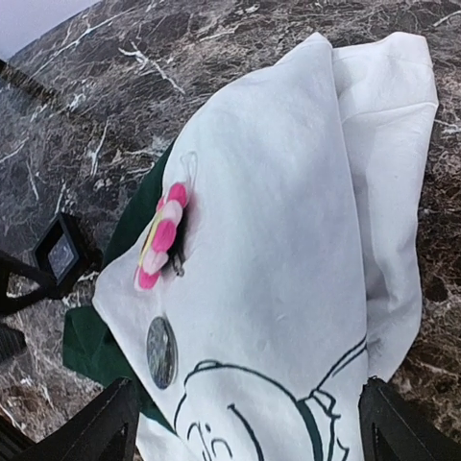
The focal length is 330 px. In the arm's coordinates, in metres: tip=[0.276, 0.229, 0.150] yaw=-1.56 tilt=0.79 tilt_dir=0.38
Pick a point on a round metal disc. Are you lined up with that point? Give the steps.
Round metal disc: at (160, 340)
Where the gripper would land, going straight down: (287, 375)
Offset right in the picture ≈ -0.076 m
Offset up in the picture ≈ 0.014 m
Picture right, in the arm's axes = (cos(yaw), sin(yaw)) = (cos(-1.56), sin(-1.56)) = (0.011, -1.000)
Picture up, in the arm's axes = (-sin(yaw), cos(yaw)) = (1.000, 0.011)
Move = offset right × picture right + offset up × picture up = -0.076 × (0.011, -1.000) + 0.014 × (1.000, 0.011) = (0.013, 0.076) m
New position = tip + move = (0.276, 0.229) + (0.013, 0.076) = (0.289, 0.305) m
Length of the move = √(0.013² + 0.076²) = 0.077 m
Lined up (within 0.02 m)? 0.077 ≥ 0.02, so no
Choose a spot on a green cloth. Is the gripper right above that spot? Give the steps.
Green cloth: at (86, 328)
Where the gripper would land, going straight down: (287, 375)
Offset right in the picture ≈ -0.207 m
Offset up in the picture ≈ 0.013 m
Picture right, in the arm's axes = (cos(yaw), sin(yaw)) = (cos(-1.56), sin(-1.56)) = (0.011, -1.000)
Picture up, in the arm's axes = (-sin(yaw), cos(yaw)) = (1.000, 0.011)
Move = offset right × picture right + offset up × picture up = -0.207 × (0.011, -1.000) + 0.013 × (1.000, 0.011) = (0.011, 0.207) m
New position = tip + move = (0.276, 0.229) + (0.011, 0.207) = (0.287, 0.436) m
Length of the move = √(0.011² + 0.207²) = 0.207 m
Lined up (within 0.02 m)? 0.207 ≥ 0.02, so no
